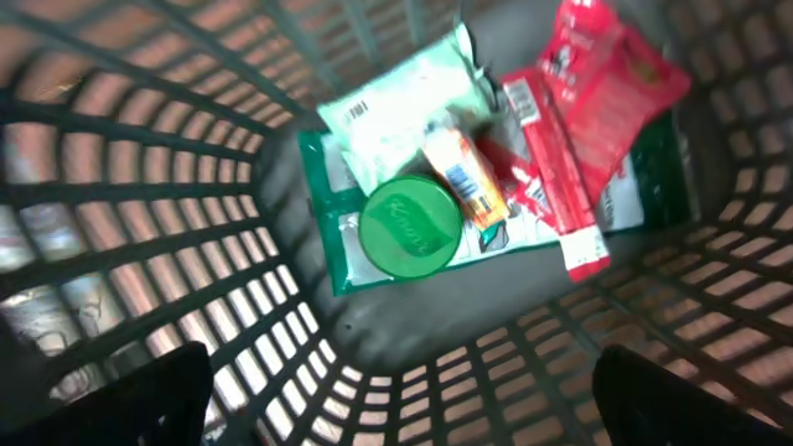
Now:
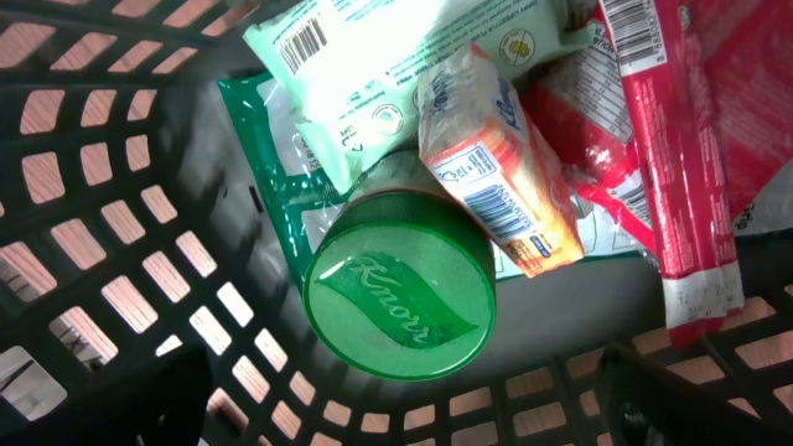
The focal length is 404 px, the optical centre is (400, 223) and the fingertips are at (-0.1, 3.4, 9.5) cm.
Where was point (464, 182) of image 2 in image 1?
[443, 159]
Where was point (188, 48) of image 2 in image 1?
[288, 113]
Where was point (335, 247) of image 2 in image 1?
[377, 195]
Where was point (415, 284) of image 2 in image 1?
[419, 213]
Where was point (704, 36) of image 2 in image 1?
[559, 108]
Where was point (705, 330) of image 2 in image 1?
[589, 271]
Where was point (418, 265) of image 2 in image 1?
[421, 201]
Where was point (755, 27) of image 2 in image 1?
[582, 105]
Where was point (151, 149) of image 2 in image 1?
[250, 173]
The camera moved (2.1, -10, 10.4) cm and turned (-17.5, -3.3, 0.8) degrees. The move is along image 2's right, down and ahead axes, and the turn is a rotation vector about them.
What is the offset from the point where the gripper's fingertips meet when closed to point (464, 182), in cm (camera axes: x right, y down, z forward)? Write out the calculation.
Same point in image 1: (443, 159)
Lens distortion: small
Corrected for the turn = (443, 159) rotated by (17.5, 3.3, -0.8) degrees = (471, 19)
Shift in y = 19 - 182 = -163 px
Pixels from centre = 19 - 223 = -204 px
Depth = (focal length * move down - pixels from centre * move ahead) / shift = (404 * (-10) - (-204) * 10.4) / (-163) = (-4040 - (-2121.6)) / (-163) = -1918.4 / (-163) = 11.8 cm
Right of the camera = (x - centre x) * depth / focal length = (464 - 400) * 11.8 / 404 = 1.9 cm
Down from the camera = (y - centre y) * depth / focal length = (182 - 223) * 11.8 / 404 = -1.2 cm
From the fingertips = (right, down, depth) - fingertips = (1.9, -1.2, 11.8) - (-0.1, 3.4, 9.5) = (2.0, -4.6, 2.3) cm
Between the fingers? no
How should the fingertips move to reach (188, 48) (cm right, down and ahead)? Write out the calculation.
Same point in image 1: (288, 113)
Lens distortion: small
Corrected for the turn = (288, 113) rotated by (17.5, 3.3, -0.8) degrees = (296, -32)
Shift in x = 296 - 188 = 108 px
Pixels from centre = 296 - 400 = -104 px
Depth = (focal length * move right - pixels from centre * move ahead) / shift = (404 * 2.1 - (-104) * 10.4) / 108 = (848.4 - (-1081.6)) / 108 = 1930 / 108 = 17.9 cm
Right of the camera = (x - centre x) * depth / focal length = (188 - 400) * 17.9 / 404 = -9.4 cm
Down from the camera = (y - centre y) * depth / focal length = (48 - 223) * 17.9 / 404 = -7.8 cm
From the fingertips = (right, down, depth) - fingertips = (-9.4, -7.8, 17.9) - (-0.1, 3.4, 9.5) = (-9.3, -11.2, 8.4) cm
Between the fingers? no
